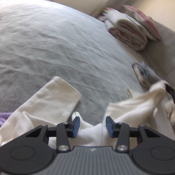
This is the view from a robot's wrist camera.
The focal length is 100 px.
### I'd like the distance from the camera to the spot at pixel (x=38, y=23). Tell me briefly.
Approximately 385mm.

### Which sits closer to the camera, the spot at pixel (x=65, y=60) or the spot at pixel (x=25, y=100), in this frame? Answer in a sentence.
The nearer one is the spot at pixel (x=25, y=100).

### Camera distance of the grey bed sheet @ (x=53, y=54)? Answer in a sentence.
It's about 307mm away.

### How far away from the viewer does the spot at pixel (x=81, y=68) sit? Tell me briefly.
Roughly 332mm from the viewpoint.

